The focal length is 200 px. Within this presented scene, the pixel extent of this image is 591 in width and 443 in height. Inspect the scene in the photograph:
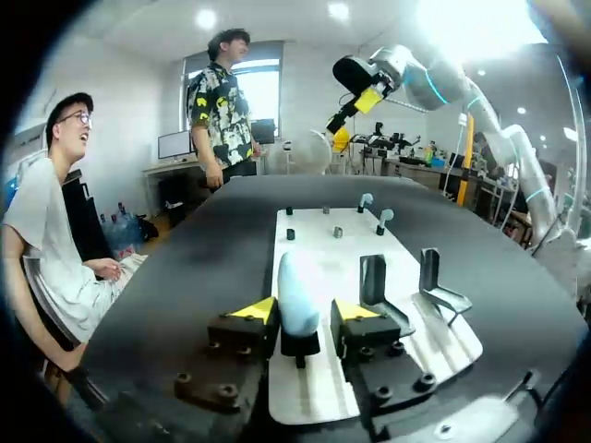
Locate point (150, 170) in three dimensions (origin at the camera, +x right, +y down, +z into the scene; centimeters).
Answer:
(-189.6, -68.6, 178.2)

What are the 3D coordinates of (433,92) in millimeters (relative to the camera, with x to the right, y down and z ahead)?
(291, -299, 286)

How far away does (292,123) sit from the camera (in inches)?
95.75

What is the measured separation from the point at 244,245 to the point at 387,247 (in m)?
0.18

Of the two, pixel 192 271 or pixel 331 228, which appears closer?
pixel 192 271

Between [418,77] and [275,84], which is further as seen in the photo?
[275,84]

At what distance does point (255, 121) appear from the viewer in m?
2.03

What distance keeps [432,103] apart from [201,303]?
0.56 metres

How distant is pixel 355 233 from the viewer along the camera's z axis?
0.26 meters

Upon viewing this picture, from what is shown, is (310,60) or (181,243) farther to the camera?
(310,60)

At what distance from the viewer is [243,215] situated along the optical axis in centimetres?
32.8

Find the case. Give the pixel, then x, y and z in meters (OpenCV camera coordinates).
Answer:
(297, 291), at (-0.003, 0.030, 0.086)

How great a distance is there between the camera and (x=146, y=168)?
1886mm

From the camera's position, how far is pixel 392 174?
1610 mm

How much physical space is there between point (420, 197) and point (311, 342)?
499 millimetres

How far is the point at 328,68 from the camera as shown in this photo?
2084mm

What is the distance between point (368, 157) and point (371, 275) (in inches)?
85.48

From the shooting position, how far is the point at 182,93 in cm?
203.3
